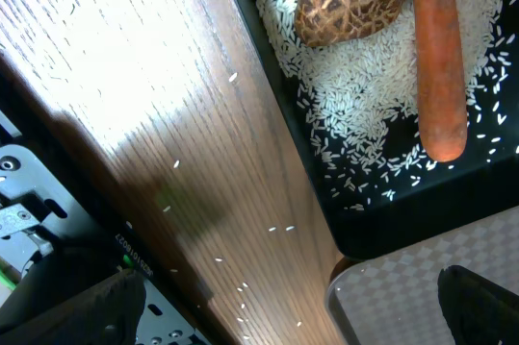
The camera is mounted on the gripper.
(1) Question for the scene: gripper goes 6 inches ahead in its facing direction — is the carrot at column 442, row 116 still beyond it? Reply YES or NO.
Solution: NO
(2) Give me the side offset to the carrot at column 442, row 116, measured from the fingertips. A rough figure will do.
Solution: From here, 9 centimetres to the right.
